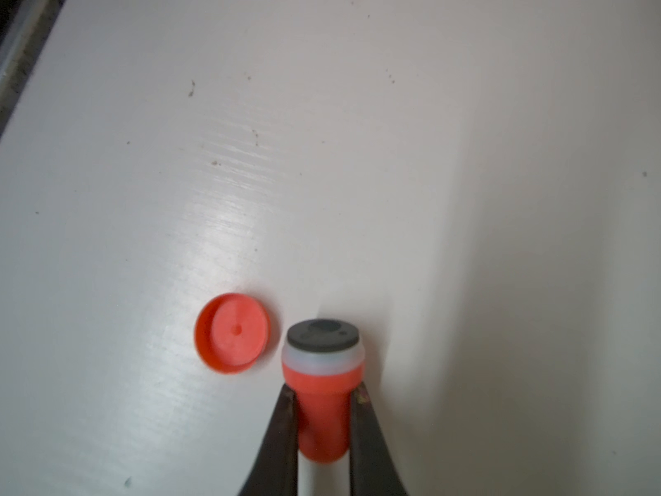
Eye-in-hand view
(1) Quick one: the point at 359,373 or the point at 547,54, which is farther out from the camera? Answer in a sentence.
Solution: From the camera's viewpoint, the farther of the point at 547,54 and the point at 359,373 is the point at 547,54.
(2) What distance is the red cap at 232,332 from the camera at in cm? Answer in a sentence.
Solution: The picture puts the red cap at 232,332 at a depth of 10.0 centimetres.
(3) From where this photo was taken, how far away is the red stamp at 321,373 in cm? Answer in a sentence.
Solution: Along the camera's viewing axis, the red stamp at 321,373 is 7.8 centimetres out.
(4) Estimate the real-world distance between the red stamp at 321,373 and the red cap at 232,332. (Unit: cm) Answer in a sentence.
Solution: distance from the red stamp at 321,373 to the red cap at 232,332 is roughly 4.0 centimetres
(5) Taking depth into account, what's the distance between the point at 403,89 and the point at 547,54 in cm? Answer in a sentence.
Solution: Between the point at 403,89 and the point at 547,54, the distance is 6.2 centimetres.
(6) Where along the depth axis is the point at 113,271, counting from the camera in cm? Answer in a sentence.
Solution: The distance between the lens and the point at 113,271 is 10.4 centimetres.
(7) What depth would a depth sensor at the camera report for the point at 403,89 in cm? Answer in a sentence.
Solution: The point at 403,89 is at a depth of 11.4 centimetres.
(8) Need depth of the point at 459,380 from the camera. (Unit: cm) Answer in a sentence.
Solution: Relative to the camera, the point at 459,380 sits at a depth of 10.3 centimetres.
